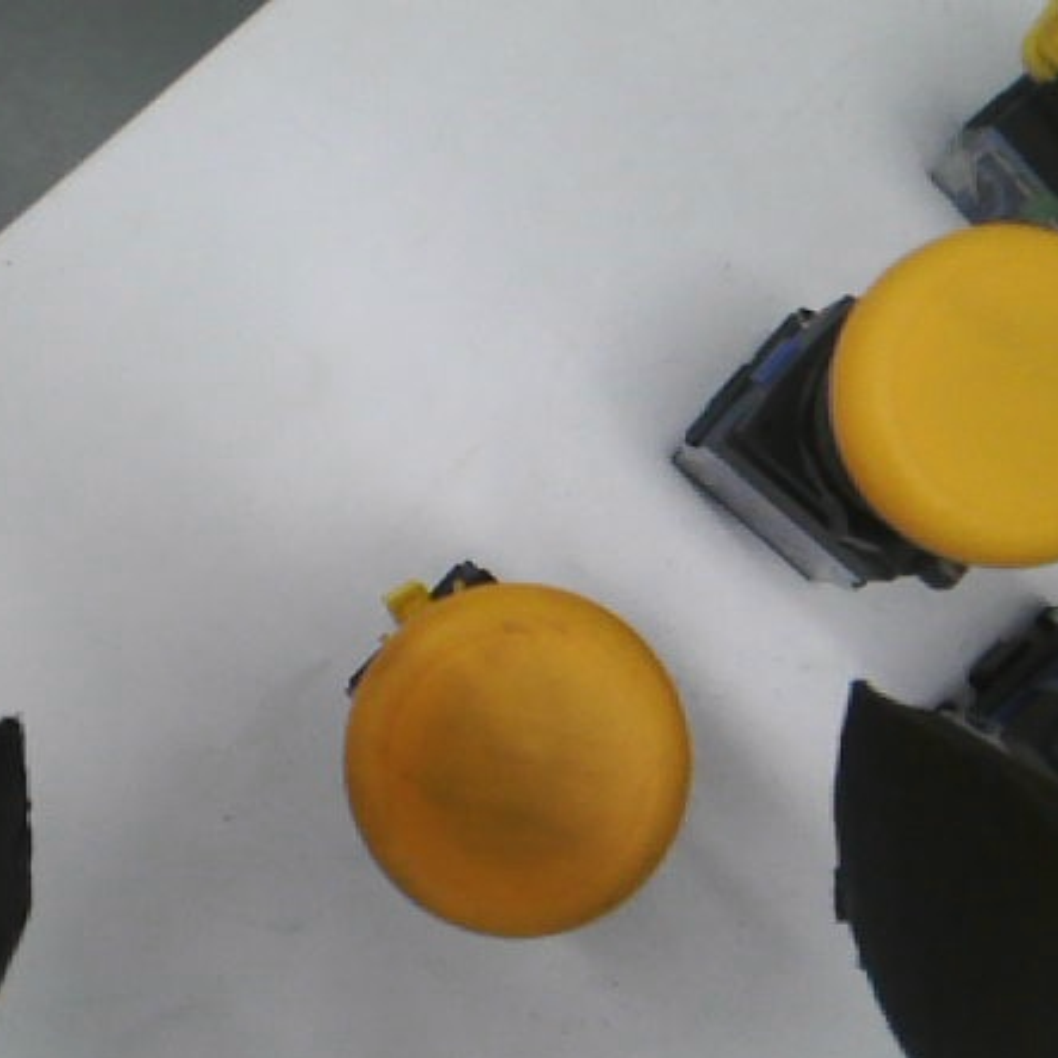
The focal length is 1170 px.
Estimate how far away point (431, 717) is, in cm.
12.8
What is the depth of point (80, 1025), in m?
0.20
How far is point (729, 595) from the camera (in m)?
0.20
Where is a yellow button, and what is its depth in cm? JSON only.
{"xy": [1004, 371], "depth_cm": 13.0}
